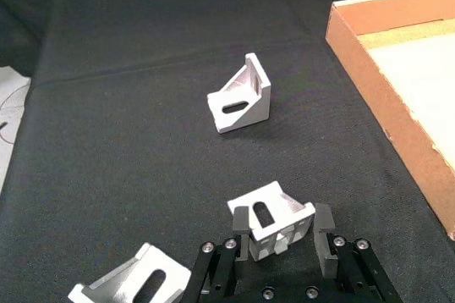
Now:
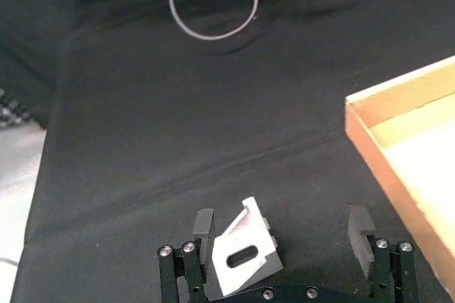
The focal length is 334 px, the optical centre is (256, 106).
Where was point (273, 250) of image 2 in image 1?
[269, 87]
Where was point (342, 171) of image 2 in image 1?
[319, 65]
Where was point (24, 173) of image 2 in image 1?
out of view
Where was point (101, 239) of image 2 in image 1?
[109, 92]
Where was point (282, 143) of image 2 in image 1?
[272, 42]
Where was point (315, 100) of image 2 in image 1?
[302, 17]
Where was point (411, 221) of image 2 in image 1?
[370, 94]
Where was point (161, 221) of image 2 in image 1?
[164, 83]
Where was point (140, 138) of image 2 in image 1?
[146, 25]
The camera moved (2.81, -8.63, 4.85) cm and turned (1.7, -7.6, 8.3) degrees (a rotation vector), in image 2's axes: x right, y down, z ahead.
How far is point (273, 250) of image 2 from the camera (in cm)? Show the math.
Same point in image 1: (269, 87)
Lens distortion: small
With the camera's turn undone = (269, 87) rotated by (-1.7, 7.6, -8.3) degrees = (311, 92)
Disparity in y = 92 - 250 = -158 px
Pixels from centre = 92 - 106 = -14 px
Depth = (focal length * move down - pixels from centre * move ahead) / disparity = (334 * (-8.63) - (-14) * 4.85) / (-158) = (-2882.42 - (-67.9)) / (-158) = -2814.52 / (-158) = 17.8 cm
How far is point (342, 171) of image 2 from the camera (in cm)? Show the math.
Same point in image 1: (319, 65)
Lens distortion: small
With the camera's turn undone = (319, 65) rotated by (-1.7, 7.6, -8.3) degrees = (360, 62)
Disparity in y = 62 - 171 = -109 px
Pixels from centre = 62 - 106 = -44 px
Depth = (focal length * move down - pixels from centre * move ahead) / disparity = (334 * (-8.63) - (-44) * 4.85) / (-109) = (-2882.42 - (-213.4)) / (-109) = -2669.02 / (-109) = 24.5 cm
